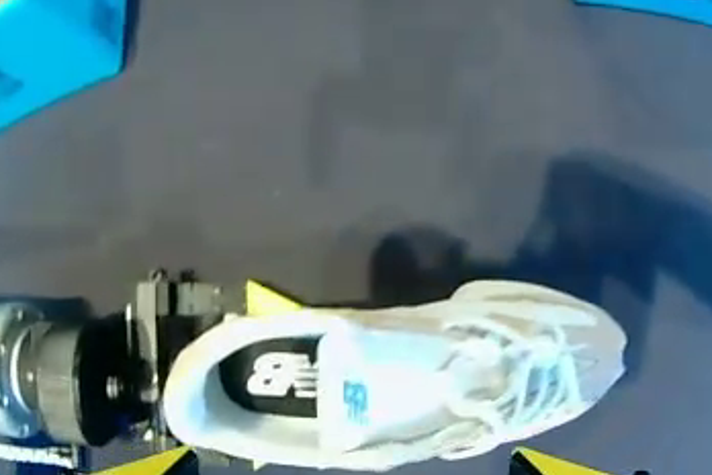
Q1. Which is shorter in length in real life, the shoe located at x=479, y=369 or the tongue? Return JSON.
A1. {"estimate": "tongue"}

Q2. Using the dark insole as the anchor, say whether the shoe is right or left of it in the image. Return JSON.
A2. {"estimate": "right"}

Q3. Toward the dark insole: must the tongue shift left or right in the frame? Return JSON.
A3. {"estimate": "left"}

